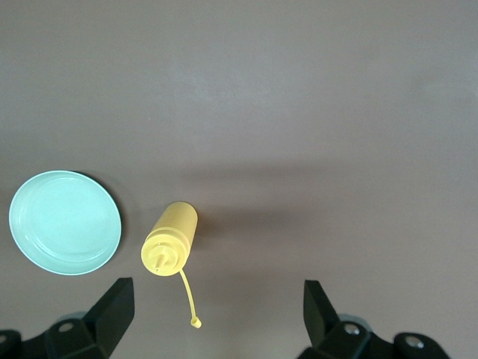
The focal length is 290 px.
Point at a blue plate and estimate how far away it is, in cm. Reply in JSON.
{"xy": [65, 222], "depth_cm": 53.7}
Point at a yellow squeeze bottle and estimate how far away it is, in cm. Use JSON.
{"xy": [166, 247], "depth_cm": 38.2}
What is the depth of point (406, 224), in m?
0.56
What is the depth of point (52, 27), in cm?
47.7
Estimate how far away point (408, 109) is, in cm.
51.8
